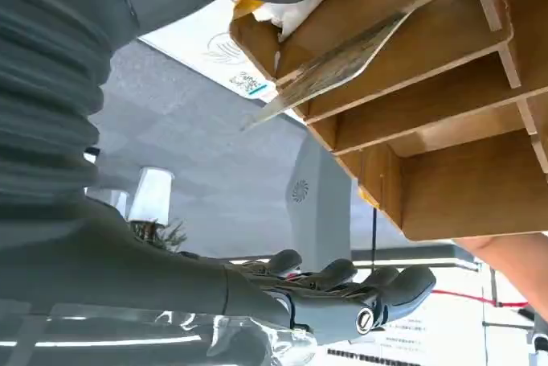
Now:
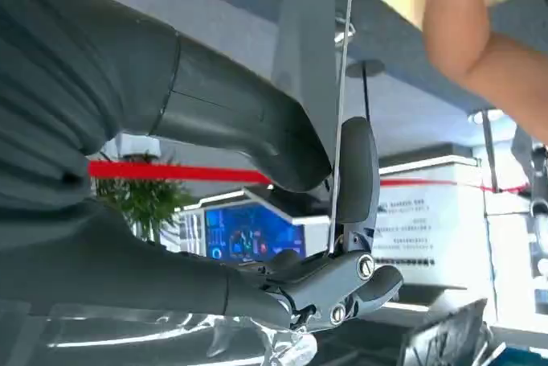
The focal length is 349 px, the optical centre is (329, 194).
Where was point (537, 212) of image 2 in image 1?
[539, 348]
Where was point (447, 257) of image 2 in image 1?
[441, 364]
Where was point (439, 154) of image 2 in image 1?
[440, 256]
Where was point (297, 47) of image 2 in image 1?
[318, 161]
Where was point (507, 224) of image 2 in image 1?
[506, 335]
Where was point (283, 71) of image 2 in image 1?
[302, 179]
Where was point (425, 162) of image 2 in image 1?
[424, 261]
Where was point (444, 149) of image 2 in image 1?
[445, 250]
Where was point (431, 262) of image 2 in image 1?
out of view
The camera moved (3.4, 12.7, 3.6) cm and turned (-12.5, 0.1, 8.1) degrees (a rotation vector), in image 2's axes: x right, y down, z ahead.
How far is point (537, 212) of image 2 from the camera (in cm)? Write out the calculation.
In image 1: (539, 348)
Lens distortion: small
With the camera's turn undone = (539, 348) rotated by (12.5, -0.1, -8.1) degrees = (539, 236)
Parallax in y = 236 − 212 = 24 px
Pixels from centre = 236 − 194 = 42 px
Depth = (focal length × move down − pixels from centre × move ahead) ÷ parallax = (349 × 12.7 − 42 × 3.6) ÷ 24 = (4432.3 − 151.2) ÷ 24 = 4281.1 ÷ 24 = 178.4 cm
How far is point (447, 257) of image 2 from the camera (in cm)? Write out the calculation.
In image 1: (441, 364)
Lens distortion: small
With the camera's turn undone = (441, 364) rotated by (12.5, -0.1, -8.1) degrees = (448, 262)
Parallax in y = 262 − 257 = 5 px, too small to triangulate
Depth ≈ 539.7 cm
